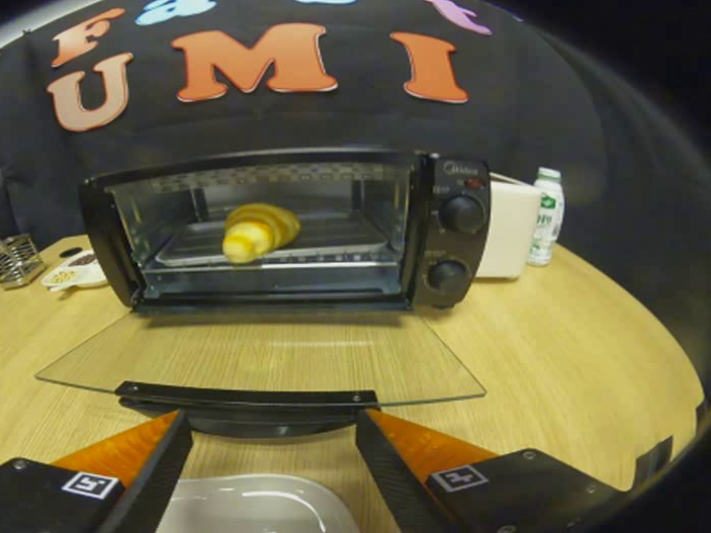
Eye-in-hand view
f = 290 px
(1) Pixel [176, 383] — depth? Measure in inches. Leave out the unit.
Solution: 8.8
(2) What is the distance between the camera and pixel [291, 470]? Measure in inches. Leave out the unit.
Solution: 6.7
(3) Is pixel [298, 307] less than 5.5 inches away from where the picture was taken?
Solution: nope
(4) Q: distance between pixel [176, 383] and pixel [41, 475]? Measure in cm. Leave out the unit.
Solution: 22.9
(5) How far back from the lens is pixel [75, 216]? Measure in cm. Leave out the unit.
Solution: 56.2
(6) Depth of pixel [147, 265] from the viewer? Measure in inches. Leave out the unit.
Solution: 11.3
